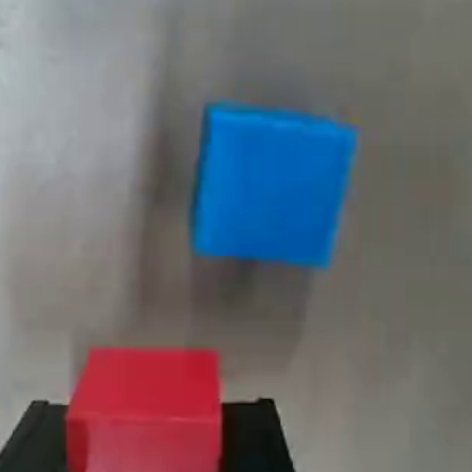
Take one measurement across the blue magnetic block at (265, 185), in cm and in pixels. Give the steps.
Physical span ≈ 3.7 cm
Edges: (197, 177), (347, 195)
Apparent span = √((347 − 197)² + (195 − 177)²) = 151 px
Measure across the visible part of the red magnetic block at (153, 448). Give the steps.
Physical span ≈ 3.1 cm
Edges: (67, 448), (218, 448)
Apparent span = 218 − 67 = 151 px
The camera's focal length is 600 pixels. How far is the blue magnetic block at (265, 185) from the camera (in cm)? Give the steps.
Distance from the camera = focal length × physical span ÷ apparent span = 600 × 3.7 ÷ 151 = 14.7 cm
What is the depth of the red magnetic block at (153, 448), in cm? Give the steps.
Distance from the camera = focal length × physical span ÷ apparent span = 600 × 3.1 ÷ 151 = 12.3 cm
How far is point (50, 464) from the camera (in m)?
0.12
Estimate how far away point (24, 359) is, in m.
0.20
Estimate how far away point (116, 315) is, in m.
0.19
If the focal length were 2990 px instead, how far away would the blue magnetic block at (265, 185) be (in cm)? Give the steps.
Distance from the camera = focal length × physical span ÷ apparent span = 2990 × 3.7 ÷ 151 = 73.3 cm
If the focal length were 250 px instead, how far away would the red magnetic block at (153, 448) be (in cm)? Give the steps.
Distance from the camera = focal length × physical span ÷ apparent span = 250 × 3.1 ÷ 151 = 5.1 cm
